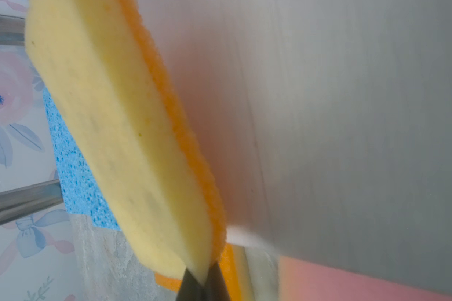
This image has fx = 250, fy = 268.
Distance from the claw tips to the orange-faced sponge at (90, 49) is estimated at 8.2 cm.
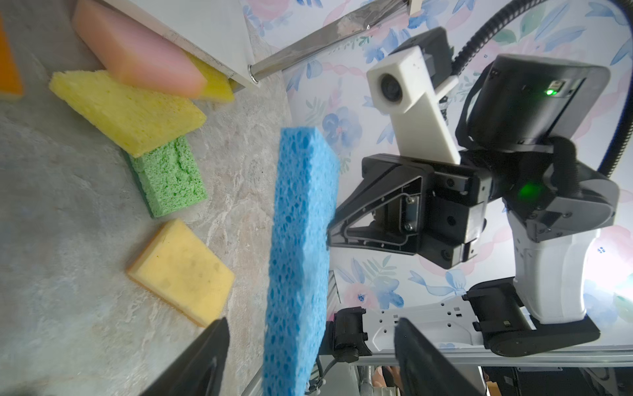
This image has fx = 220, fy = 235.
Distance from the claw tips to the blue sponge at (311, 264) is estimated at 3.3 cm.
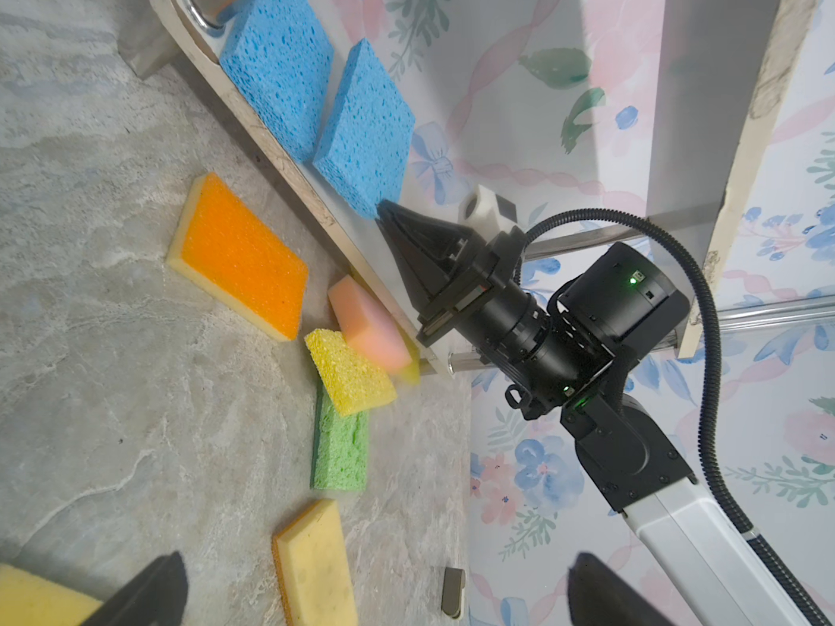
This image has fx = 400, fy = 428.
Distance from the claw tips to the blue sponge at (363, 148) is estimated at 28.0 cm.
